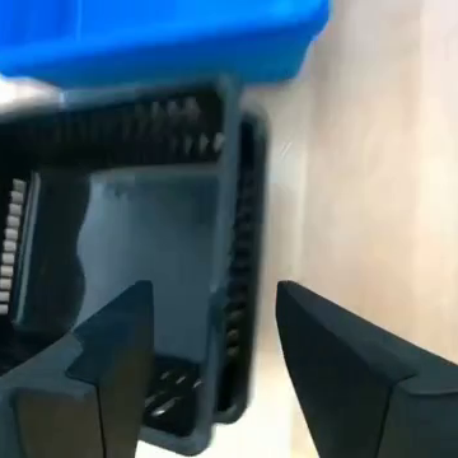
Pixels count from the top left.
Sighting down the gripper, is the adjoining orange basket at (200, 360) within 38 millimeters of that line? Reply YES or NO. I can't find the adjoining orange basket in this picture.
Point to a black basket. (74, 242)
